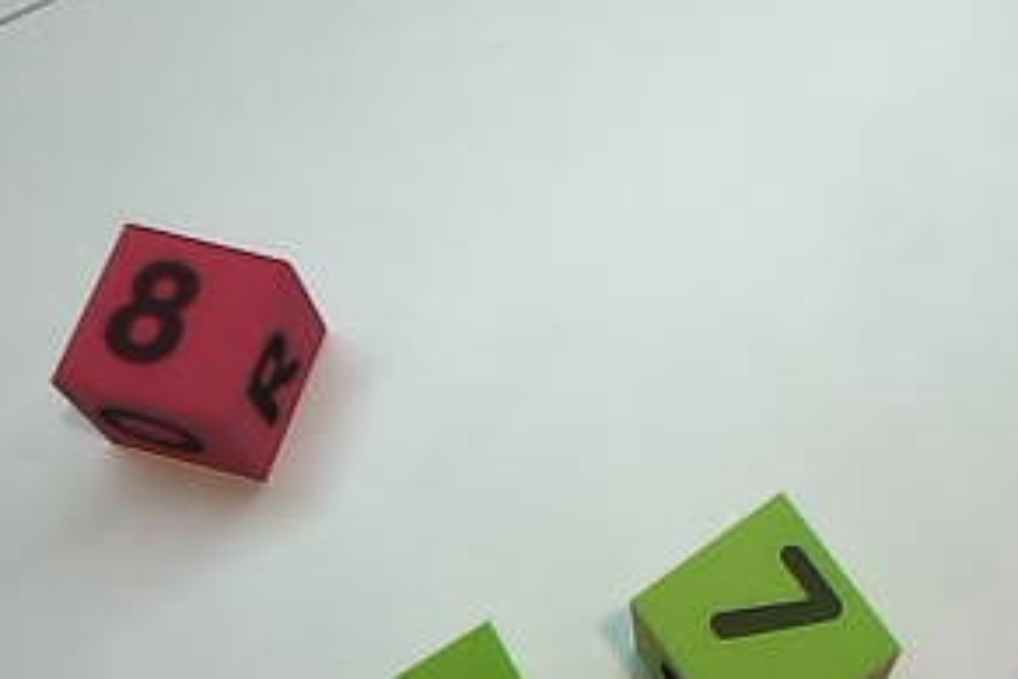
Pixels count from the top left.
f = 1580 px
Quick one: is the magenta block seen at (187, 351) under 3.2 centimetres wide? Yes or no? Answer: no
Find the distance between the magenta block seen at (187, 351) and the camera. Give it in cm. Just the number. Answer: 44.0
